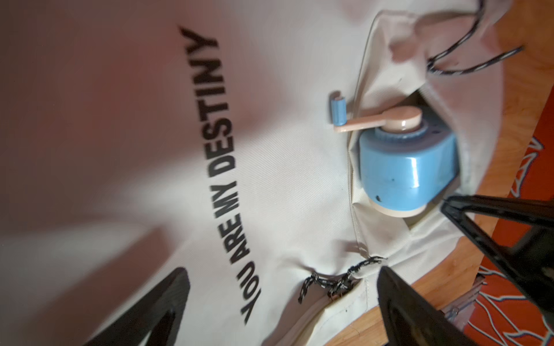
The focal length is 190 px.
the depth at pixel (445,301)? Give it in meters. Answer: 0.46 m
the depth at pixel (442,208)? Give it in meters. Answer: 0.17 m
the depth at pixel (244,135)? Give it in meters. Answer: 0.12 m
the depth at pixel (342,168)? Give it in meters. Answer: 0.17 m
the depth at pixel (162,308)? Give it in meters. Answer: 0.08 m
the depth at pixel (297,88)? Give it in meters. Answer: 0.12 m
